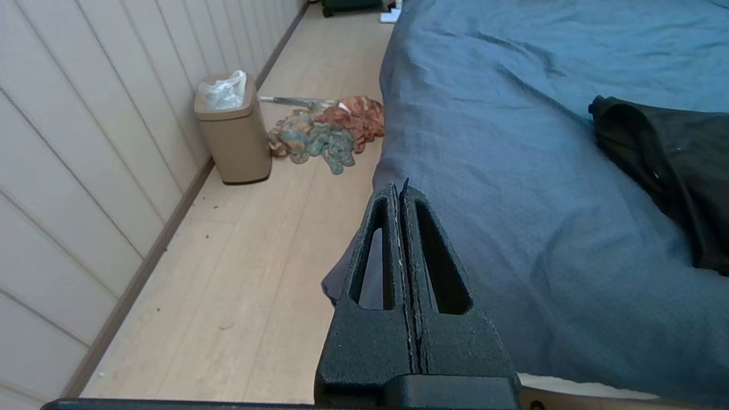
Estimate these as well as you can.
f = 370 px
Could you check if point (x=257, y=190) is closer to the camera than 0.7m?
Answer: no
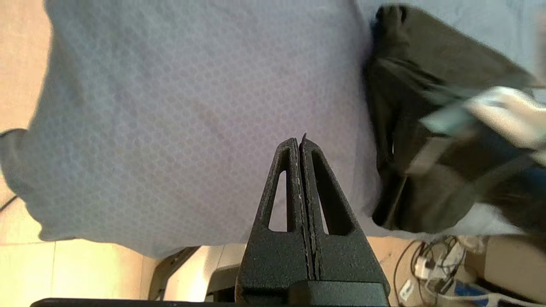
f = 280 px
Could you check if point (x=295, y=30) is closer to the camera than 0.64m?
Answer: yes
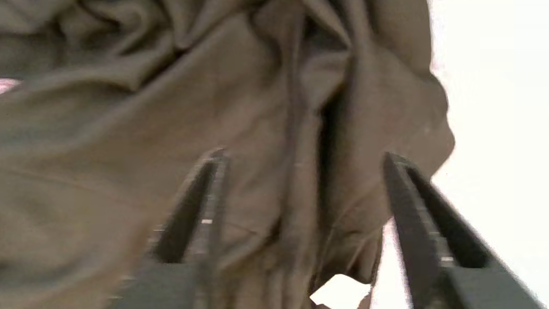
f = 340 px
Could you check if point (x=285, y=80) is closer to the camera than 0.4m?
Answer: yes
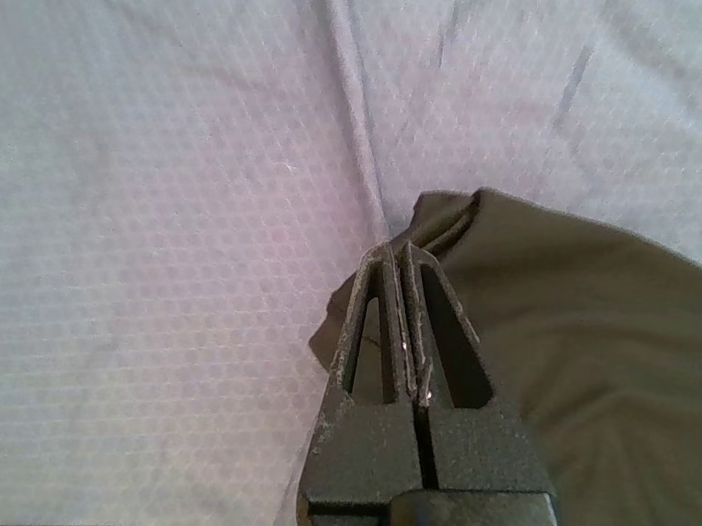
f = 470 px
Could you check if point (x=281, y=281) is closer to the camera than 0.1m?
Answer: no
